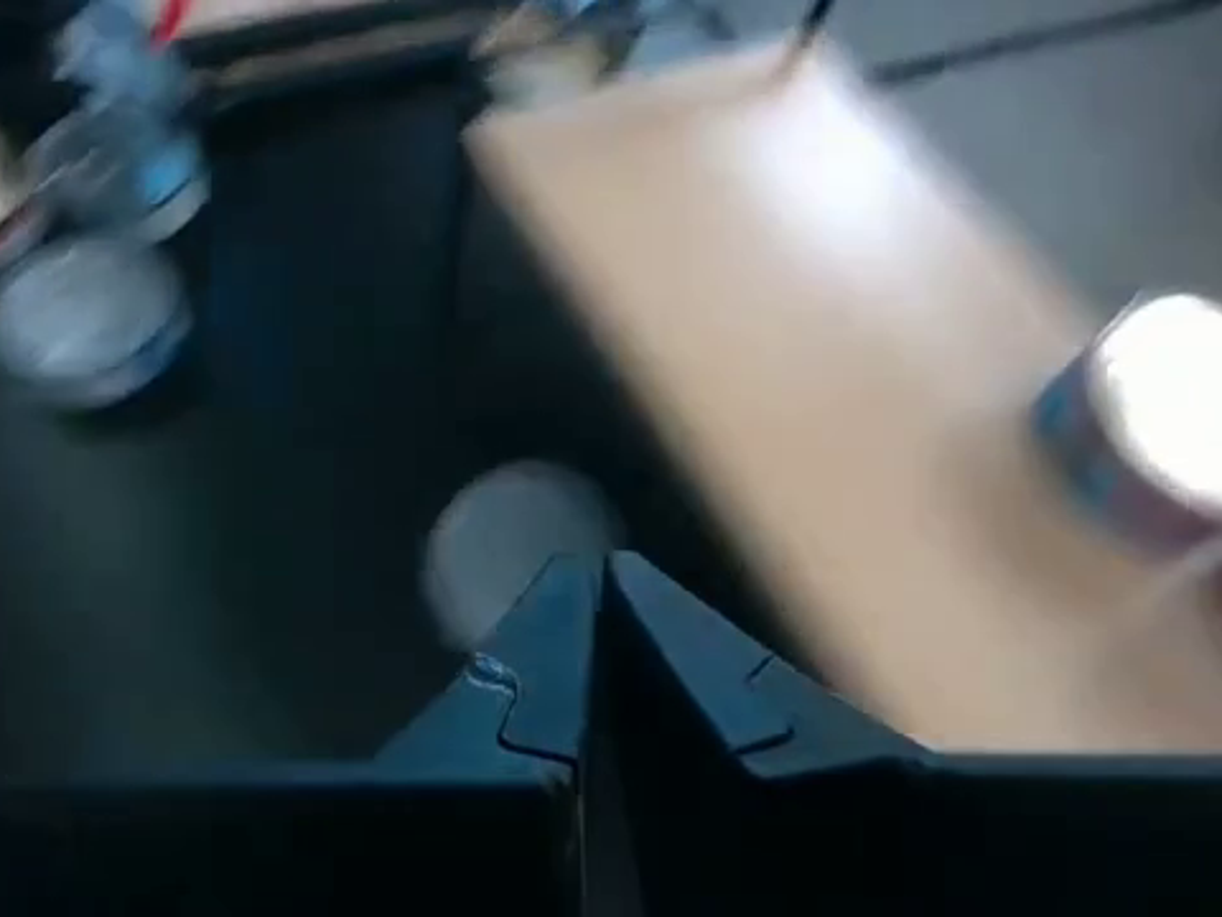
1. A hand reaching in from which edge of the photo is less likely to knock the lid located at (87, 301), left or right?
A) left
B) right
B)
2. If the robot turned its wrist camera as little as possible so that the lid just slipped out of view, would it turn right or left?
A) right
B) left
A)
